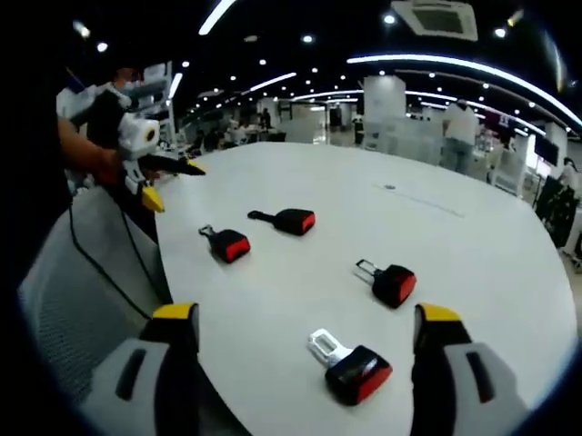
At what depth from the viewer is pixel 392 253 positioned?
0.288m

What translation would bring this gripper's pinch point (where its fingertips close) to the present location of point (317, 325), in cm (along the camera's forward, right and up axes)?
(6.8, 2.0, -5.4)

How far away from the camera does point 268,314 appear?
21.0cm

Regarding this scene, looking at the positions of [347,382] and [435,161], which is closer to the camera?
[347,382]

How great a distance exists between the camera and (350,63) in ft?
11.458

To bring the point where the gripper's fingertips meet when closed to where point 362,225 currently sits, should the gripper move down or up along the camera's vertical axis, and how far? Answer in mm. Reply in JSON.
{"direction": "up", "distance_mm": 56}

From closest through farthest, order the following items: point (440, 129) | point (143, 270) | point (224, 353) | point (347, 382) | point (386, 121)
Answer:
point (347, 382)
point (224, 353)
point (143, 270)
point (440, 129)
point (386, 121)

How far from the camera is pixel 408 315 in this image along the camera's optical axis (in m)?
0.185

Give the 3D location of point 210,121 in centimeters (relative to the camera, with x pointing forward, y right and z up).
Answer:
(506.9, -273.5, 323.5)

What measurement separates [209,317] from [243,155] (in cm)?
114.6

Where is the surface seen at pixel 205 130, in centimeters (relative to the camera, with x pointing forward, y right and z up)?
(508.5, -288.8, 292.6)

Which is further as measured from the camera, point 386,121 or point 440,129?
point 386,121

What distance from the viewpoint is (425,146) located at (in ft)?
3.191

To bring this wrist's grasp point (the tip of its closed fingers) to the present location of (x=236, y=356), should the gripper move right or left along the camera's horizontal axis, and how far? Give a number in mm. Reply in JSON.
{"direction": "left", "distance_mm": 67}

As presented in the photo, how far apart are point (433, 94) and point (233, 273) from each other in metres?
6.457

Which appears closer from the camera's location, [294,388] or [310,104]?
[294,388]

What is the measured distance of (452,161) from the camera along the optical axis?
154.9 centimetres

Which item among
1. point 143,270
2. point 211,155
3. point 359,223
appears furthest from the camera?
point 211,155

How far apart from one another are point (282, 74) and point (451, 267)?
19.797 feet

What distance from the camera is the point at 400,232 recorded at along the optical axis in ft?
1.104

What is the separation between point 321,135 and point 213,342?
19.949 feet

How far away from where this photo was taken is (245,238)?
30.2 cm

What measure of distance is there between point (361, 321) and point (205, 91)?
6.532 m

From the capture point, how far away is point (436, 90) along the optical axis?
3.361 meters

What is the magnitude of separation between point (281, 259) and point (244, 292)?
0.266 ft

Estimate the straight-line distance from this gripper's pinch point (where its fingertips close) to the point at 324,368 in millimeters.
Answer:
87

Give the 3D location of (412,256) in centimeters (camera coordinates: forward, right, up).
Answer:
(27.6, 19.3, -5.6)
